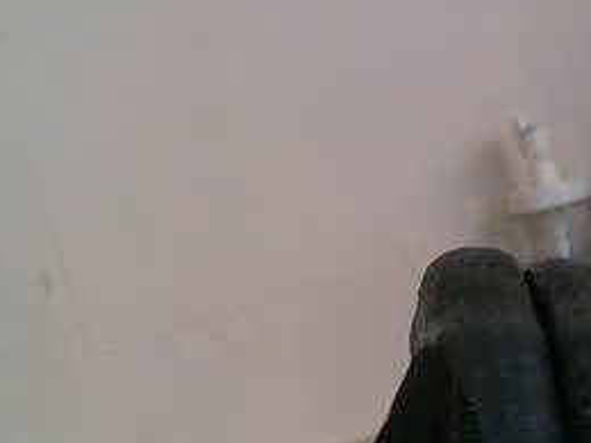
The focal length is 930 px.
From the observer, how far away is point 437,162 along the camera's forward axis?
0.636m

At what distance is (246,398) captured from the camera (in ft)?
2.151

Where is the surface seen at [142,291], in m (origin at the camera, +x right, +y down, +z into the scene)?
(-0.101, 0.048, 0.665)

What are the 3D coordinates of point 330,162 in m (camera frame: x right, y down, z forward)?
(0.026, -0.041, 0.646)

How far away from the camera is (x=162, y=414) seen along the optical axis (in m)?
0.663

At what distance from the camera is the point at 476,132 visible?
2.074ft

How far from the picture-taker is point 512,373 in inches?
2.64

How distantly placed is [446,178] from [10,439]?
0.344m

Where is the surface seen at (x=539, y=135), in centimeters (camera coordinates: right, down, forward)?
(15.8, -5.6, 58.5)

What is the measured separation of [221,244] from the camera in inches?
25.87

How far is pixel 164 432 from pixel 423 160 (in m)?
0.256

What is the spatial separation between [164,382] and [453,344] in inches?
23.92

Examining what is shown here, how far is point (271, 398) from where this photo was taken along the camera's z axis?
65.3cm

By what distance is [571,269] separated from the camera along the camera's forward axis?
0.088 m

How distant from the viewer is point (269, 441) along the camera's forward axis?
2.145 ft
